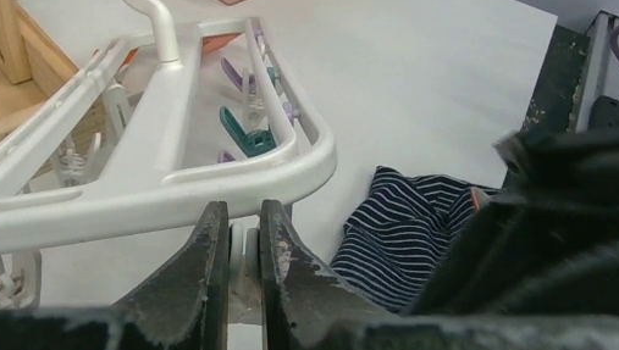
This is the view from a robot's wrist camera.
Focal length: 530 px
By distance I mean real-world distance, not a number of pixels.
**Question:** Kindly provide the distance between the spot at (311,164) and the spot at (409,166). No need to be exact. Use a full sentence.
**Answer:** Between the spot at (311,164) and the spot at (409,166), the distance is 29 cm.

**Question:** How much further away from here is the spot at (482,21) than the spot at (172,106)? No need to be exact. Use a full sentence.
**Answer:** Behind the spot at (172,106), at a greater camera distance, sits the spot at (482,21), by 41 cm.

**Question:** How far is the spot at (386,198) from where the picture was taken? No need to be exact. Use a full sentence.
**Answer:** The camera's distance to the spot at (386,198) comes out to 39 cm.

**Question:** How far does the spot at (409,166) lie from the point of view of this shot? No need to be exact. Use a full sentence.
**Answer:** Measured from the camera, the spot at (409,166) is 45 cm away.

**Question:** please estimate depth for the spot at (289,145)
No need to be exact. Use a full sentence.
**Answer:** The camera's distance to the spot at (289,145) comes out to 17 cm.

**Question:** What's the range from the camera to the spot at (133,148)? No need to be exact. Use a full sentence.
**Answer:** The camera sees the spot at (133,148) at a depth of 18 cm.

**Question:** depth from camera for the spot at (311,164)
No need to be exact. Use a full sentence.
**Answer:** Judging by eye, the spot at (311,164) is 17 cm from the camera.

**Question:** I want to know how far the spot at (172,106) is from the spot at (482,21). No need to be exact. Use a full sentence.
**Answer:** A straight line from the spot at (172,106) to the spot at (482,21) would be 51 cm long.

